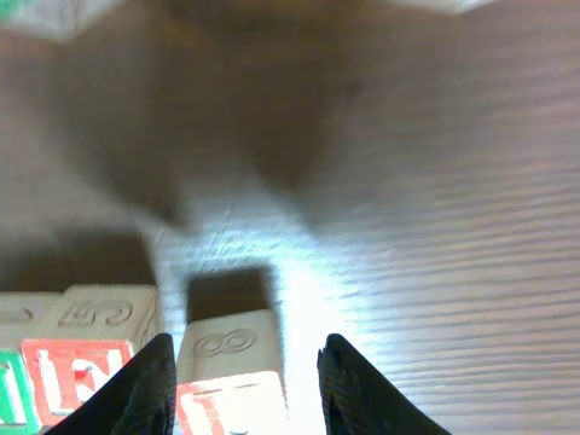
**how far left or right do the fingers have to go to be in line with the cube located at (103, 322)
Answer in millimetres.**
left: 39

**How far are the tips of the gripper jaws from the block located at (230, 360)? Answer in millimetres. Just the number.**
16

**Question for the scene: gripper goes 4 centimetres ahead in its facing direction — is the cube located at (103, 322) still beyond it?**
No.

